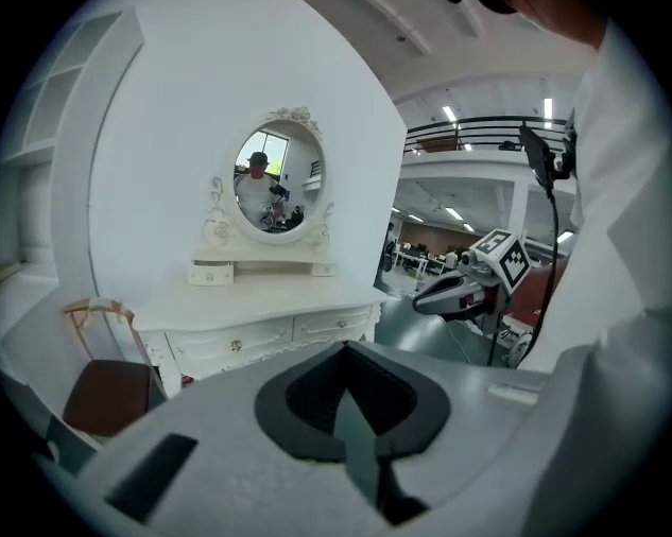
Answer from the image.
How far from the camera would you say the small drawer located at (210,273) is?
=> Estimated at 0.530 meters.
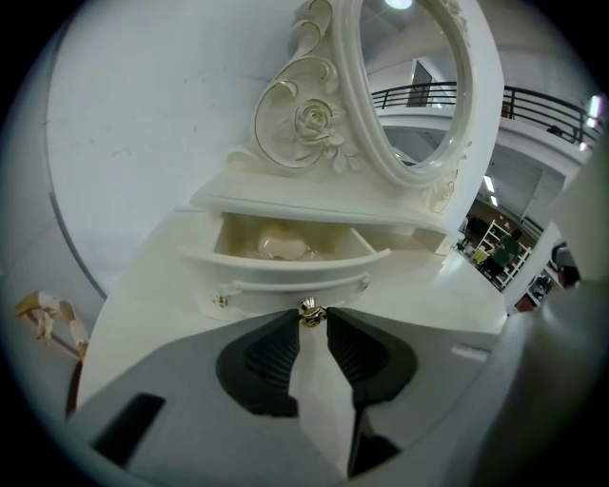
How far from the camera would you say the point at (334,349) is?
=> Estimated at 0.089 meters.
